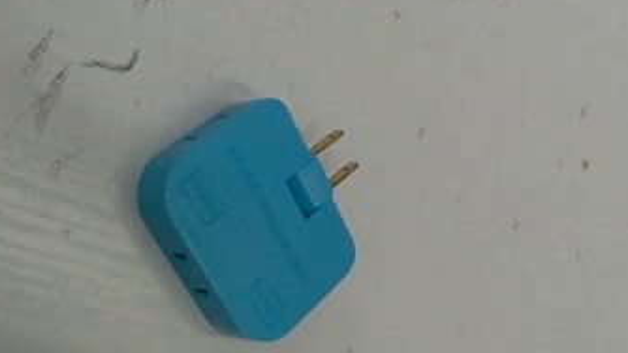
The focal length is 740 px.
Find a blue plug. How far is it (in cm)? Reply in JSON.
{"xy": [234, 201], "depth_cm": 21.0}
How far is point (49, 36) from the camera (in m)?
0.186
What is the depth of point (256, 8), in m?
0.231
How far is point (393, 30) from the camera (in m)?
0.275
